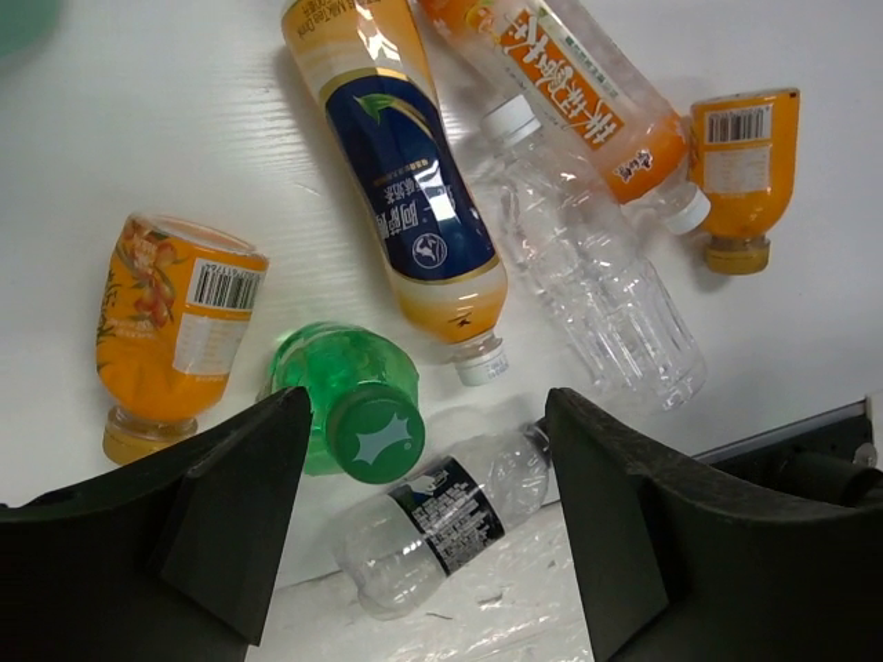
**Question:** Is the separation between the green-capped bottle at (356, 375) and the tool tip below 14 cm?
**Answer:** yes

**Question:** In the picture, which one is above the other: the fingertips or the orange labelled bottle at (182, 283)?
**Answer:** The orange labelled bottle at (182, 283) appears above the fingertips in the picture.

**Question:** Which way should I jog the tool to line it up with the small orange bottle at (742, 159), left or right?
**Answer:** Looks like right.

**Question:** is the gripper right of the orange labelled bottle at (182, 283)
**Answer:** yes

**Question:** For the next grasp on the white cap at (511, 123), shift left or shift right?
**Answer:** Going by the photo, right.

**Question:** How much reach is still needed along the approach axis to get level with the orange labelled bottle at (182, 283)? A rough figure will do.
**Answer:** Close to 8 cm.

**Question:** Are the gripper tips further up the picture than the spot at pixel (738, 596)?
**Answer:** Yes.

